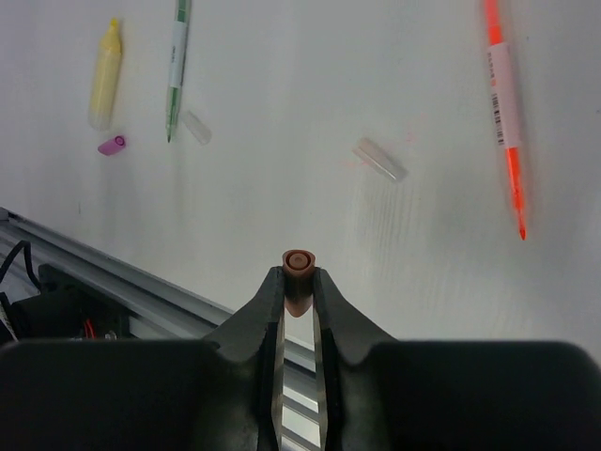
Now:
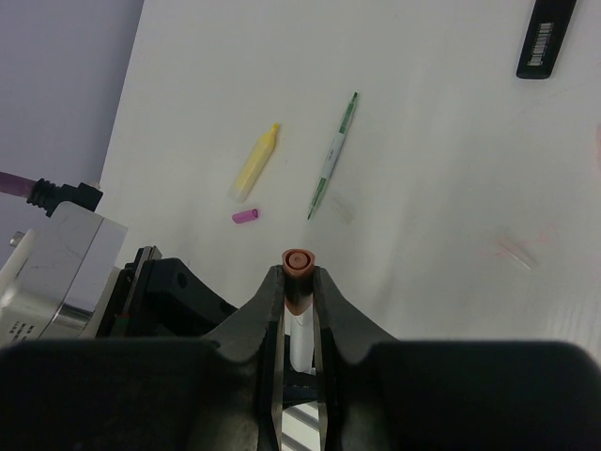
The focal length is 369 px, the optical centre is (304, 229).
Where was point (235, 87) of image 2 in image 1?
out of view
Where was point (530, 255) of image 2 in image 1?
[395, 162]
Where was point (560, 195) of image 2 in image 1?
[427, 76]
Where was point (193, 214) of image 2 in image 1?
[69, 149]
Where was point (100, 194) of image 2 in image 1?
moved
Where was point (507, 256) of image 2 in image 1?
[371, 165]
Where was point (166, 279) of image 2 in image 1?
moved
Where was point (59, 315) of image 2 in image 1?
moved
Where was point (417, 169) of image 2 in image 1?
[267, 60]
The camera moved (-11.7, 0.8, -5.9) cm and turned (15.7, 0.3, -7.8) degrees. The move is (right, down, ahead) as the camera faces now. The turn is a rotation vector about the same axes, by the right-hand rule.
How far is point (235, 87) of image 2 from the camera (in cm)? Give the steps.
Same point in image 1: out of view, so can't triangulate
Estimated depth ≈ 47.7 cm
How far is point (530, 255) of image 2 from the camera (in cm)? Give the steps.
Same point in image 1: (395, 162)
Lens distortion: small
Corrected for the turn = (395, 162) rotated by (-15.7, -0.3, 7.8) degrees = (394, 276)
Parallax in x = 394 - 530 = -136 px
Pixels from centre = 394 - 304 = 90 px
Depth = (focal length · move right - pixels from centre · move ahead) / parallax = (369 · (-11.7) - 90 · (-5.9)) / (-136) = (-4317.3 - (-531)) / (-136) = -3786.3 / (-136) = 27.8 cm
